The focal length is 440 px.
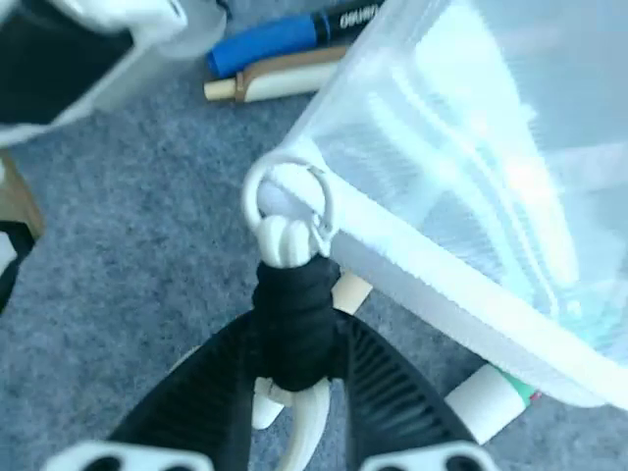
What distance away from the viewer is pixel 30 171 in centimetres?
16.0

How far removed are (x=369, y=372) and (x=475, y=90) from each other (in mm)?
127

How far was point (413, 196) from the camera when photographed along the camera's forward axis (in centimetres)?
17.1

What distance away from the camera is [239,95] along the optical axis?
0.16m

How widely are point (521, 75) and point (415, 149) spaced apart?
54mm

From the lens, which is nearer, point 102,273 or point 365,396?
point 365,396

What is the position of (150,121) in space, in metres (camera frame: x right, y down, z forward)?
(-0.065, -0.043, 0.165)

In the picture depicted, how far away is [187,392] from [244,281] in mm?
76

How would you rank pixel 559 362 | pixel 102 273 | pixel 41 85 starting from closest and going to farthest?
1. pixel 41 85
2. pixel 559 362
3. pixel 102 273

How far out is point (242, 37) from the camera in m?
0.16

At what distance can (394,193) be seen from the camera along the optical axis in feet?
0.56

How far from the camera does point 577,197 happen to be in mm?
178

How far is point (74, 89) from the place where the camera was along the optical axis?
88mm

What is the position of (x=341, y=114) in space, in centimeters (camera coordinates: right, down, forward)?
(0.6, -4.7, 16.9)

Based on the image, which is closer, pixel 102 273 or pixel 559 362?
pixel 559 362

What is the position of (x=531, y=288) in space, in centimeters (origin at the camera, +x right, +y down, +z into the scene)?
(8.0, 2.1, 17.2)

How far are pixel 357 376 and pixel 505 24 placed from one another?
15.7 cm

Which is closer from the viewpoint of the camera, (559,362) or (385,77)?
(559,362)

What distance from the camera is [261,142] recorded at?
0.552 ft

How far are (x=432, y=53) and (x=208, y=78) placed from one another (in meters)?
0.09

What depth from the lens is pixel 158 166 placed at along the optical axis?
0.539ft

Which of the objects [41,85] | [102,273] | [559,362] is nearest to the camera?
[41,85]

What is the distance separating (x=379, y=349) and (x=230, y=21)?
13.7 centimetres
